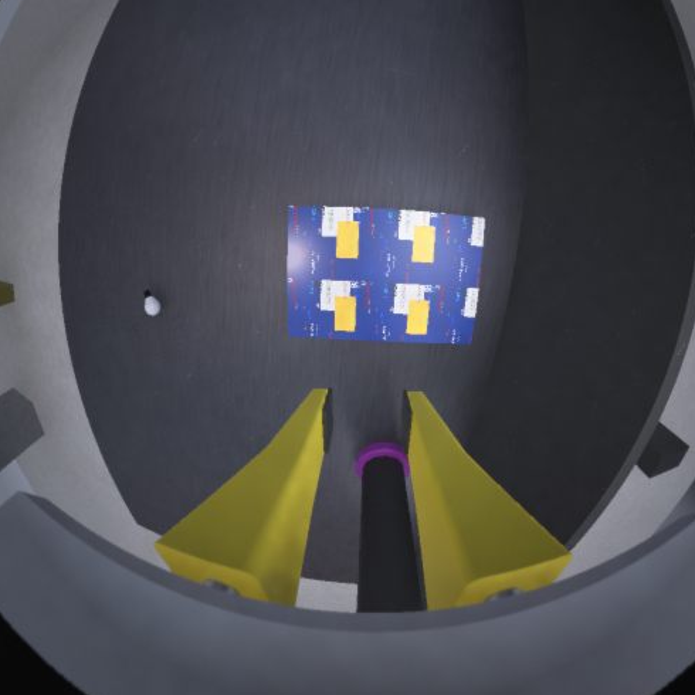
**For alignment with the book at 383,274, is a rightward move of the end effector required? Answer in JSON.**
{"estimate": true}

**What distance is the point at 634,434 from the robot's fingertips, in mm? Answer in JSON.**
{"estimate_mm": 195}

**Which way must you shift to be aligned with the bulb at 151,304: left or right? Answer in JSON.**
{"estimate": "left"}

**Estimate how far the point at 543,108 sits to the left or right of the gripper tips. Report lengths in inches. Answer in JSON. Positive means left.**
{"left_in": -8.8}

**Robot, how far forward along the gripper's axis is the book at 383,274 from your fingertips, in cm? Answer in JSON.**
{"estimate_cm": 24.7}

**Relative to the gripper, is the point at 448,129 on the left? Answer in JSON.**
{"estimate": false}

